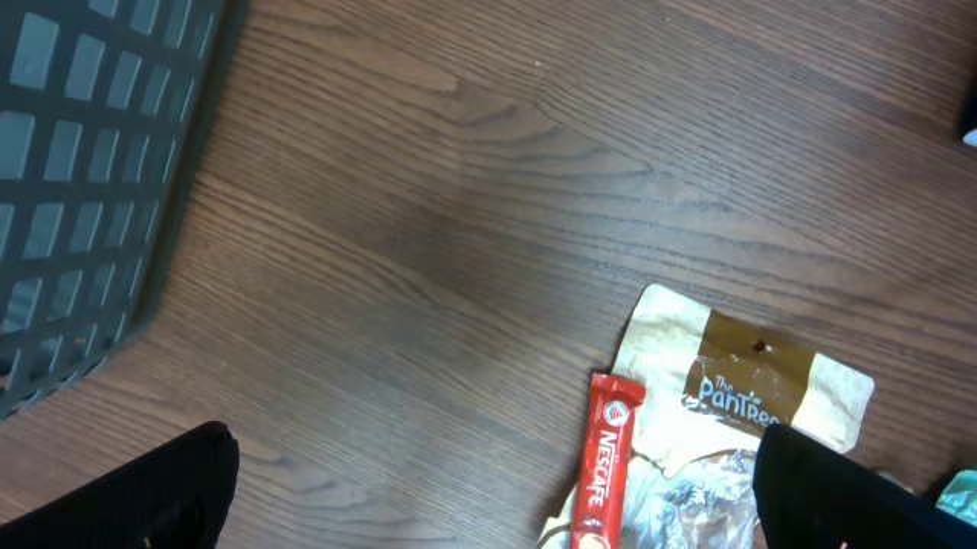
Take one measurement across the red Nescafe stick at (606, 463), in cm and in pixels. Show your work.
True size ≈ 2.7 cm
Edges: (582, 460), (626, 466)
Size in the image = √((626 − 582)² + (466 − 460)²) = 44 px
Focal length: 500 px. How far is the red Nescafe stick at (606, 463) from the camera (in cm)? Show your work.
Distance = focal length × true size / size in the image = 500 × 2.7 / 44 = 30.7 cm
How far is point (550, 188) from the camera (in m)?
0.31
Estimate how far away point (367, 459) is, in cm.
34.4
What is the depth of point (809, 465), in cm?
7.5
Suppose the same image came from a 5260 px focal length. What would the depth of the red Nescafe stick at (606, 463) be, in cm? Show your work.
Distance = focal length × true size / size in the image = 5260 × 2.7 / 44 = 322.8 cm
